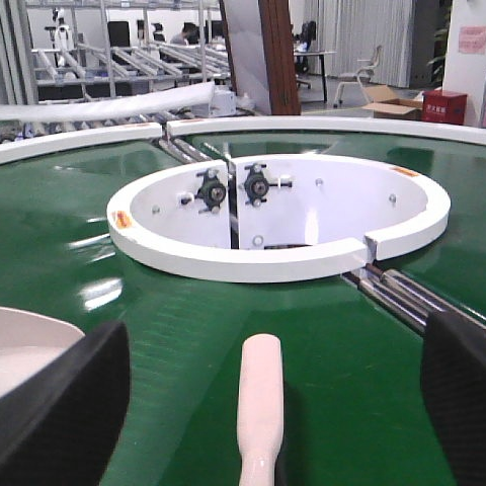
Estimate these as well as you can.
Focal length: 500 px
What would it take, sideways and vertically, for the arm to point at the broom in centimeters? Number only. Use signs: + is right and up.

-0.7, -21.5

What is the forward (approach-axis) distance from the jaw tips to the broom in centimeters? Number only.

24.0

